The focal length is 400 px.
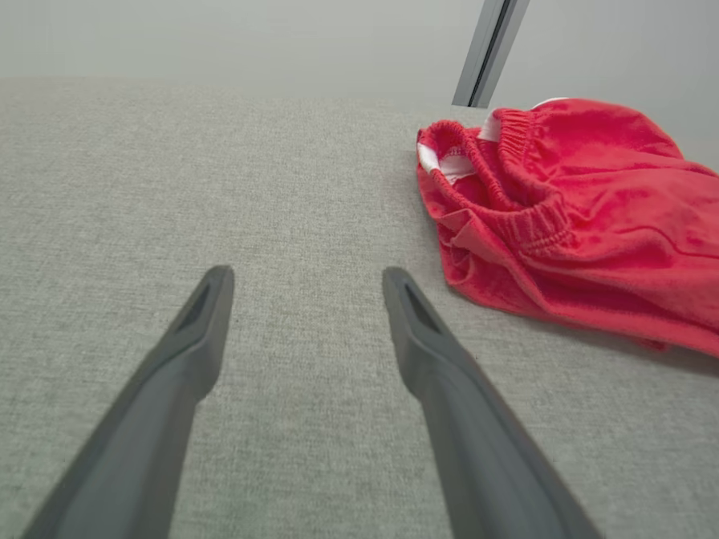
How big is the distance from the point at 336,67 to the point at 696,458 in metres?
0.652

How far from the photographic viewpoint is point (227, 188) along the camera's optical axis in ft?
0.717

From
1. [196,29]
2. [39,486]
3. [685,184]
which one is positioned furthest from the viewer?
[196,29]

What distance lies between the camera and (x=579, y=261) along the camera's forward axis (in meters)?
0.159

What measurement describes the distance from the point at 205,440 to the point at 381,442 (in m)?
0.059

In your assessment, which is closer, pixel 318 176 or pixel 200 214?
pixel 200 214

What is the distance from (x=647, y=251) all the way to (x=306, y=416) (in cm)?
14.6

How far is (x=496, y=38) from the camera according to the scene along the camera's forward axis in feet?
2.068

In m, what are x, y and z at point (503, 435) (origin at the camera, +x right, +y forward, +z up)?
(0.022, 0.064, -0.026)

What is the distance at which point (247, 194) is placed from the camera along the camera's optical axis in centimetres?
21.8

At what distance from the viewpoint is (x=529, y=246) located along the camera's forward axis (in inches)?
6.25

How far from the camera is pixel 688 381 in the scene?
0.579ft

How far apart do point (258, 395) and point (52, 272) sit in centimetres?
11.1

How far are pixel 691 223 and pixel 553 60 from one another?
606 mm

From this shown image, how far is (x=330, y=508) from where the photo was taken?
121mm

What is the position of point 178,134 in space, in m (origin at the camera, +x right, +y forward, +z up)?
(-0.127, 0.262, 0.096)

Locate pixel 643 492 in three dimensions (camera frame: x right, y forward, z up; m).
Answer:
(0.097, 0.143, -0.077)

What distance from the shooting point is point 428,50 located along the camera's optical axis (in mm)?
628

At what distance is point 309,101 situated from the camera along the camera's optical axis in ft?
1.167

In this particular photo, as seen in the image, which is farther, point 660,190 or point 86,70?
point 86,70

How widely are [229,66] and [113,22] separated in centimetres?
19.2

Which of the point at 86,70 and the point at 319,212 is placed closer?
the point at 319,212

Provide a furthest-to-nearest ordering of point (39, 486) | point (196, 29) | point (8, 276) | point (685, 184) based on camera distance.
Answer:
point (196, 29)
point (685, 184)
point (8, 276)
point (39, 486)
